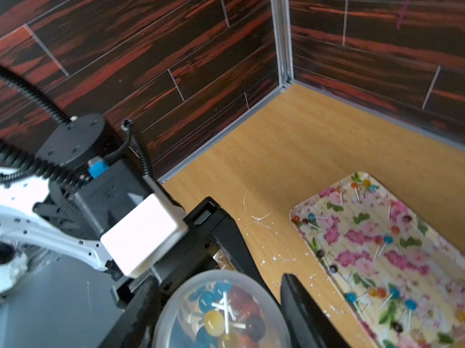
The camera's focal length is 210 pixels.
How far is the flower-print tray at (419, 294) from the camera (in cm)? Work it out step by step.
Real size ~ 21.2 cm
Edges: (346, 298), (438, 233)
Size in pixels = sqrt((438 - 346)**2 + (298 - 233)**2) = 113 px
Distance from the camera = focal length * real size / size in pixels = 210 * 21.2 / 113 = 39.4 cm
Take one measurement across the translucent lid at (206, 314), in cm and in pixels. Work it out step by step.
Real size ~ 4.1 cm
Edges: (160, 314), (281, 314)
Size in pixels = 281 - 160 = 121 px
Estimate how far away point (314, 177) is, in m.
0.57
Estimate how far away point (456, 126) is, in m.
0.49
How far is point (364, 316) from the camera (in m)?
0.38
